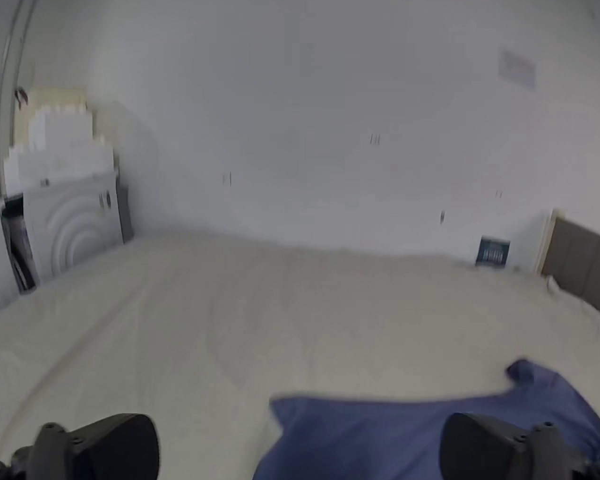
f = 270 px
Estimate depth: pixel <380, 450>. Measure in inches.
10.5
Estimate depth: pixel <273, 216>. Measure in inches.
48.0
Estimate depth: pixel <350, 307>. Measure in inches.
25.2
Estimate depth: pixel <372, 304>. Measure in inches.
25.9
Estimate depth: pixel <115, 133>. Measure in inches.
48.2
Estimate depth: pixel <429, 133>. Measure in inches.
39.8
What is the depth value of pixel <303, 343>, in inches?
19.6
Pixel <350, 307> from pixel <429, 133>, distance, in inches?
33.2
